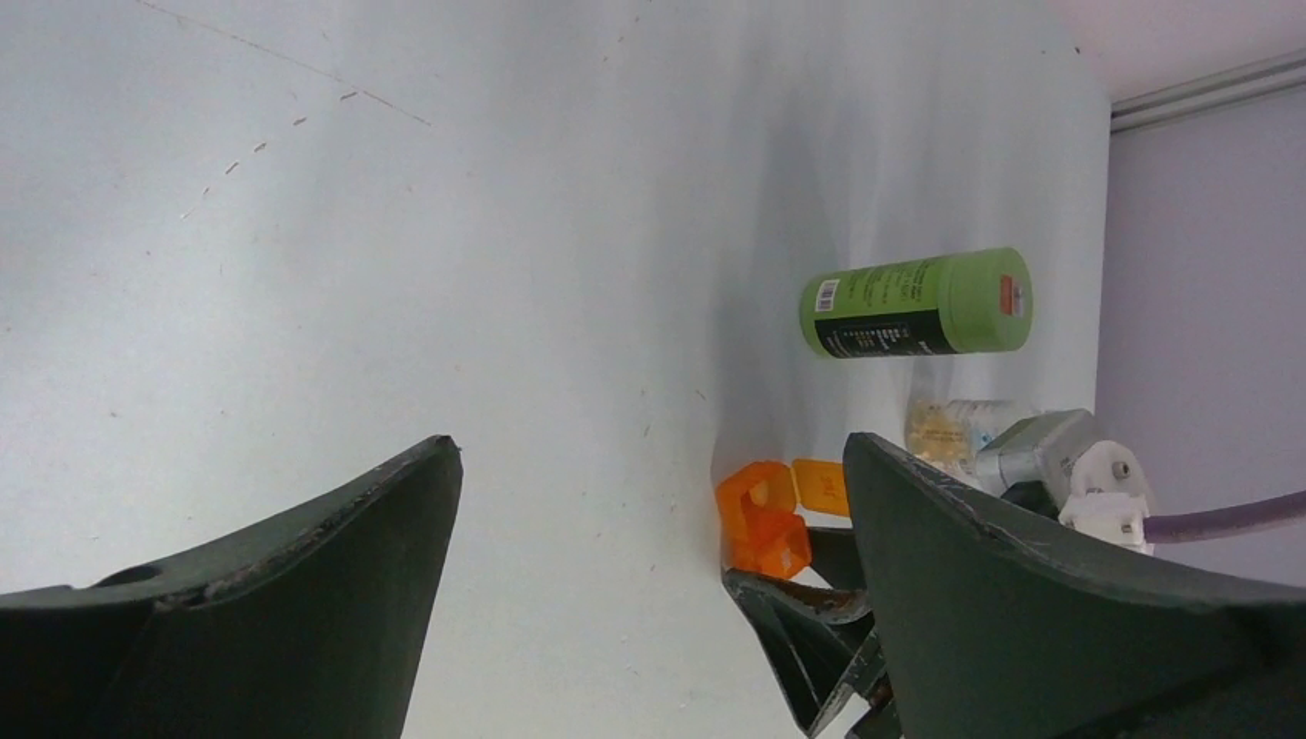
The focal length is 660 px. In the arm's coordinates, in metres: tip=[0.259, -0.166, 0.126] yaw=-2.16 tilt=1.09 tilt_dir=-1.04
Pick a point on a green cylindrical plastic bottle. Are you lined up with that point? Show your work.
Green cylindrical plastic bottle: at (940, 304)
Going straight down, the gripper lands at: (441, 437)
Error right in the image ≈ 0.205 m
Error up in the image ≈ 0.058 m
Image right, in the arm's axes = (cos(yaw), sin(yaw)) = (cos(-2.16), sin(-2.16)) = (-0.556, -0.831)
Image up, in the arm's axes = (-sin(yaw), cos(yaw)) = (0.831, -0.556)
Move = error right * image right + error up * image up = 0.205 * (-0.556, -0.831) + 0.058 * (0.831, -0.556) = (-0.066, -0.203) m
Goal = tip + move = (0.259, -0.166) + (-0.066, -0.203) = (0.193, -0.369) m
Length of the move = sqrt((-0.066)^2 + (-0.203)^2) = 0.213 m
Lined up (within 0.02 m)? 0.213 >= 0.02, so no
